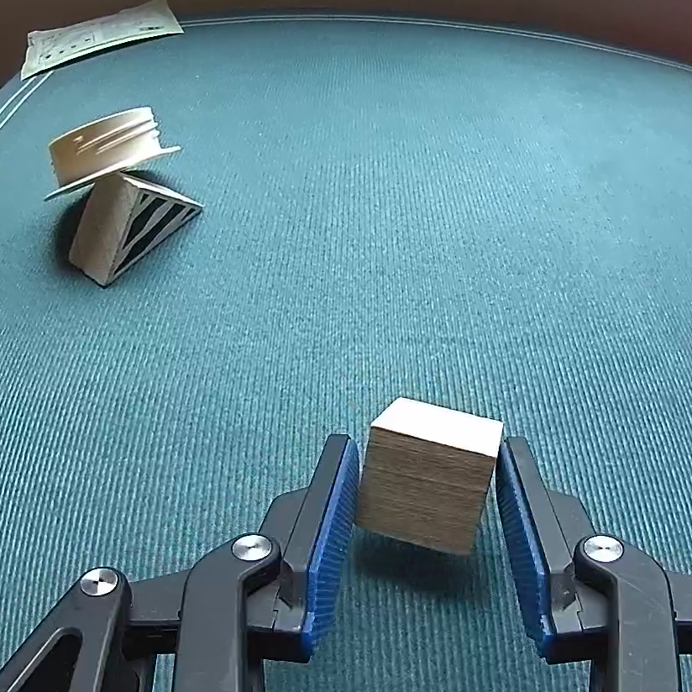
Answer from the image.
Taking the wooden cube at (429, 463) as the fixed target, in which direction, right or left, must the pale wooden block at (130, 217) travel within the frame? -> right
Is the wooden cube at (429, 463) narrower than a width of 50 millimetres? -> yes
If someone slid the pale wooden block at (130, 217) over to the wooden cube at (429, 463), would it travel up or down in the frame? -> down
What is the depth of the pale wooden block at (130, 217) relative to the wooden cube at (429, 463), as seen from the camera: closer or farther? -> farther
